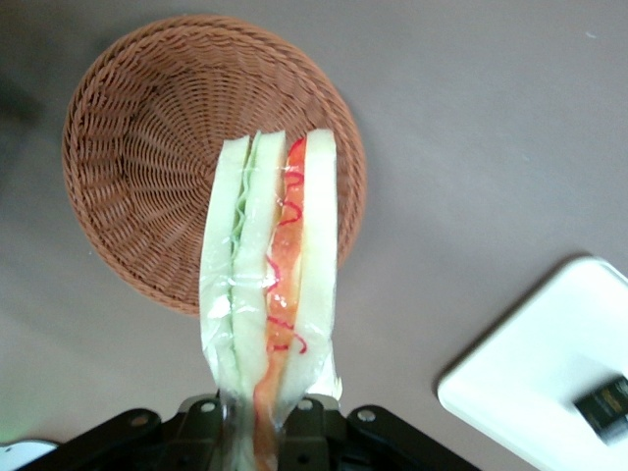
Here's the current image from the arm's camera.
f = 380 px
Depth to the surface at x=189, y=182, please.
About 40.3 cm
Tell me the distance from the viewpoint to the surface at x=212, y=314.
About 13.1 cm
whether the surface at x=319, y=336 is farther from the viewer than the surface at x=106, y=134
No
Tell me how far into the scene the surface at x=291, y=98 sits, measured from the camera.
About 36.8 cm
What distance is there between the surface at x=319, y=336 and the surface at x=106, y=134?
About 35.2 cm
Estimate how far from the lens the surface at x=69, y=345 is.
About 50.7 cm
